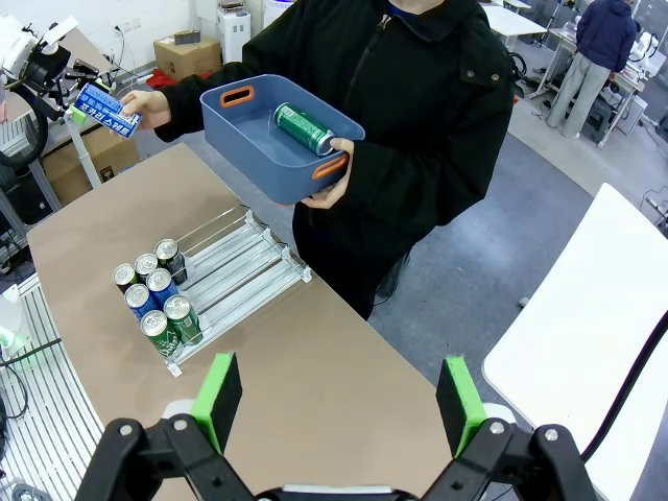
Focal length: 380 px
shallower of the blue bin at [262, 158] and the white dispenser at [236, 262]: The blue bin.
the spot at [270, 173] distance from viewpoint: 57.8 cm.
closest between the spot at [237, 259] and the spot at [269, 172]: The spot at [269, 172].
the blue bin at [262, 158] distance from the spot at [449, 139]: 34.0 cm.
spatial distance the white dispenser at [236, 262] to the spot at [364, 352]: 36.4 cm.
